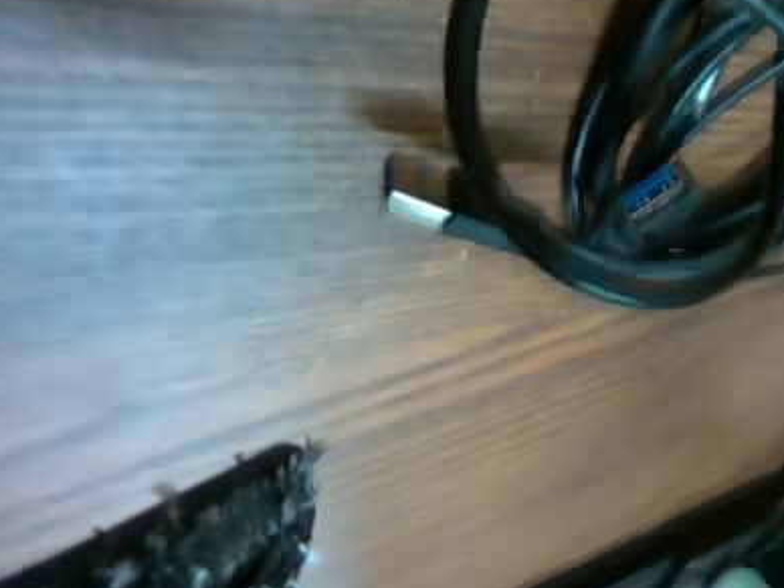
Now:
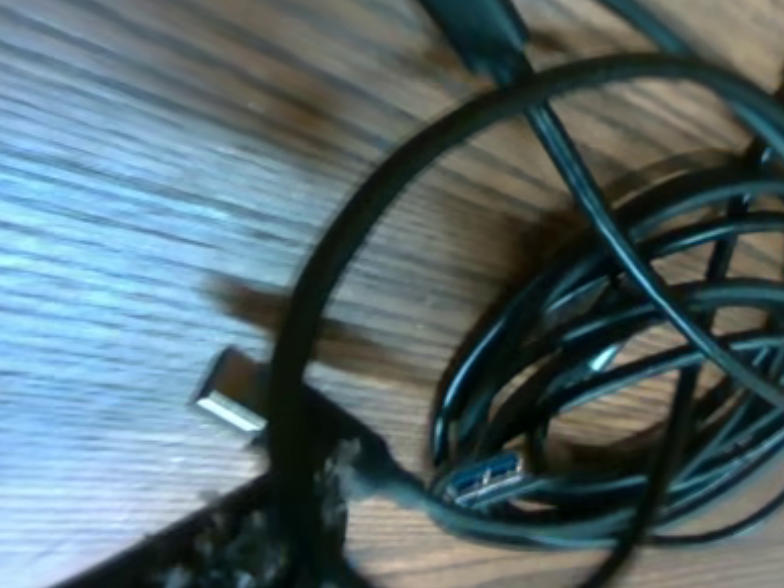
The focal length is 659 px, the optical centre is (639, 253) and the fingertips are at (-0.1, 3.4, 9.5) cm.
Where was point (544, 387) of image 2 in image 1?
[663, 126]
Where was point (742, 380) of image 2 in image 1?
out of view
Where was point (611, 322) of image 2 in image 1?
[708, 45]
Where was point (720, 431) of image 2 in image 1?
out of view
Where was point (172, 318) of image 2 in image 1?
[336, 141]
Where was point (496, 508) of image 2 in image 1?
[647, 242]
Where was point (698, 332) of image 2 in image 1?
out of view
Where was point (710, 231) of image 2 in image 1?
out of view
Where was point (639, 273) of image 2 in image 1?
out of view
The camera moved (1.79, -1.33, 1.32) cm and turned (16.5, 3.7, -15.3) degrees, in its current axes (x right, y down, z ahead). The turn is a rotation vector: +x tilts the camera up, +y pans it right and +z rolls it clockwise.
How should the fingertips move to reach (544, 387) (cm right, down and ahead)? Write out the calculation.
In image 1: (663, 126)
Lens distortion: small
Without the rotation = (663, 126) rotated by (-16.5, -3.7, 15.3) degrees = (628, 320)
Shift in x = 628 - 544 = 84 px
Pixels from centre = 628 - 639 = -11 px
Depth = (focal length * move right - pixels from centre * move ahead) / shift = (659 * 1.79 - (-11) * 1.32) / 84 = (1179.61 - (-14.52)) / 84 = 1194.13 / 84 = 14.2 cm
Right of the camera = (x - centre x) * depth / focal length = (544 - 639) * 14.2 / 659 = -2.0 cm
Down from the camera = (y - centre y) * depth / focal length = (387 - 253) * 14.2 / 659 = 2.9 cm
From the fingertips = (right, down, depth) - fingertips = (-2.0, 2.9, 14.2) - (-0.1, 3.4, 9.5) = (-1.9, -0.5, 4.7) cm
Is that point where the fingertips would close? no
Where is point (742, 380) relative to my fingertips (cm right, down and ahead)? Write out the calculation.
In image 1: out of view, so can't triangulate
Estimated depth ≈ 15.0 cm
Right of the camera = (x - centre x) * depth / focal length = (742 - 639) * 15.0 / 659 = 2.3 cm
Down from the camera = (y - centre y) * depth / focal length = (380 - 253) * 15.0 / 659 = 2.9 cm
From the fingertips = (right, down, depth) - fingertips = (2.3, 2.9, 15.0) - (-0.1, 3.4, 9.5) = (2.4, -0.5, 5.5) cm
Is that point where the fingertips would close? no
